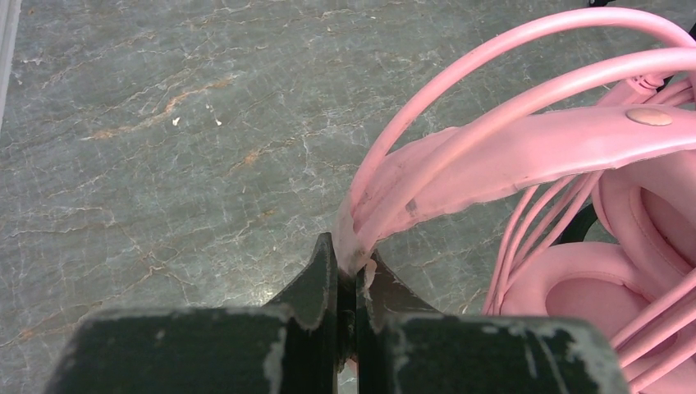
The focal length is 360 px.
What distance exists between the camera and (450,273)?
14.78 inches

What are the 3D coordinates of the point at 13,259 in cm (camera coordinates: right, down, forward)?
(-33.9, 6.2, 35.1)

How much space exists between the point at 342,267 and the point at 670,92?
13.3 cm

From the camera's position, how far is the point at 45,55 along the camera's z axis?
0.407 metres

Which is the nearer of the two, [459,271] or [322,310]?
[322,310]

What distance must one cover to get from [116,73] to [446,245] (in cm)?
42.3

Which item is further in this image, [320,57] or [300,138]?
[320,57]

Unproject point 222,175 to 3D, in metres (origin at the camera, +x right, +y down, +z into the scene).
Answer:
(-0.143, -0.025, 0.385)

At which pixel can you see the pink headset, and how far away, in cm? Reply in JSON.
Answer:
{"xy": [533, 152], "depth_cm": 10.3}

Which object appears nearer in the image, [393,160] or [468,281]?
[393,160]

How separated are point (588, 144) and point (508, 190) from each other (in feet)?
0.094

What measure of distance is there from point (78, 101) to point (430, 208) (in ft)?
1.501

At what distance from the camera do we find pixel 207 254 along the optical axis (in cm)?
36.4

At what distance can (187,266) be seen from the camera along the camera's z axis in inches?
14.18

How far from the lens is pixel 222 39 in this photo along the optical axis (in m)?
0.426

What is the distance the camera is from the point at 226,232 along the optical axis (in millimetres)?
371

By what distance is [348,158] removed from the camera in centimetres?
39.9

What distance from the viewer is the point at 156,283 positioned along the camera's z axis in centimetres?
35.4
